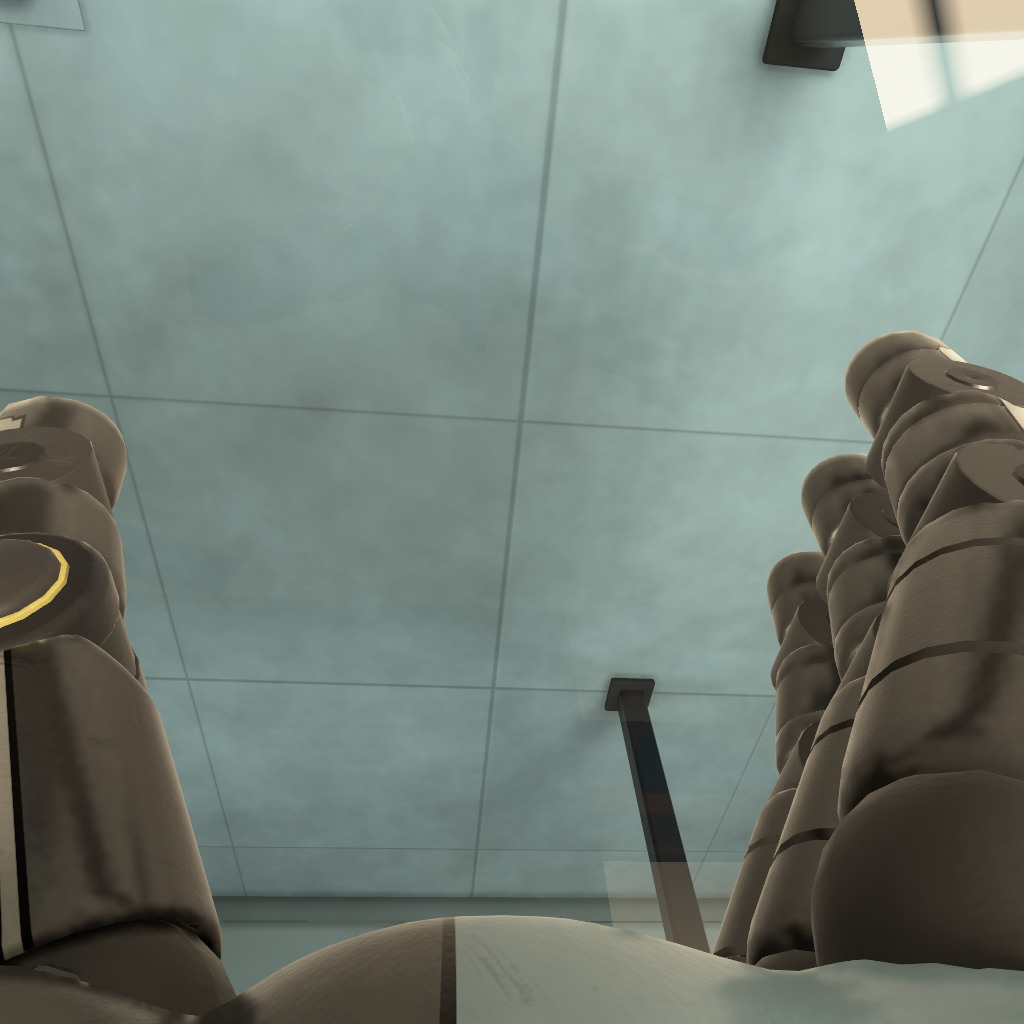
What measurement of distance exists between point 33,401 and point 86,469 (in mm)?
34

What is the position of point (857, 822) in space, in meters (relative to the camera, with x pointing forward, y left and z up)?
(0.051, -0.027, -0.024)

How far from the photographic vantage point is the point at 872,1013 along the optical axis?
0.035 metres

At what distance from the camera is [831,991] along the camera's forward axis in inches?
1.46

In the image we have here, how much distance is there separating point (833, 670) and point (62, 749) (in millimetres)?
135

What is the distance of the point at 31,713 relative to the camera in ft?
0.246

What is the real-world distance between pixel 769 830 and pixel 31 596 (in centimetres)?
11.9

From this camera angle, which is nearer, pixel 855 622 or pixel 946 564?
pixel 946 564

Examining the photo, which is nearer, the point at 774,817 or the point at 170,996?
the point at 170,996

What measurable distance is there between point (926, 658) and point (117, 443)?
15.5cm

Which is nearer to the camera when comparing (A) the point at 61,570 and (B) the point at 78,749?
(B) the point at 78,749

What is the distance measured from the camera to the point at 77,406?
144mm

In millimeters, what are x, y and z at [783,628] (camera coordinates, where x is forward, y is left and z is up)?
(165, -67, -29)

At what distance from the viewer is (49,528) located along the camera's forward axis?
0.106 meters

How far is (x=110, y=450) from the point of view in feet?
0.467

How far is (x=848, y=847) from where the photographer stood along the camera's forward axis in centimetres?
5.0

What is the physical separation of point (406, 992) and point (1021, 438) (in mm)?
109

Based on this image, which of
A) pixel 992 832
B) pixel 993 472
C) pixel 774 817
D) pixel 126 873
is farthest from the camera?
pixel 774 817

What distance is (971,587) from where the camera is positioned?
0.067 meters

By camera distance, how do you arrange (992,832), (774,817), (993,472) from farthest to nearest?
1. (774,817)
2. (993,472)
3. (992,832)

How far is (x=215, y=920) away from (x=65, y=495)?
79 mm

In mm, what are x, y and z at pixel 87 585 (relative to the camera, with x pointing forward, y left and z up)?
(94, 60, -10)

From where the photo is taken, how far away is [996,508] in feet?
0.261
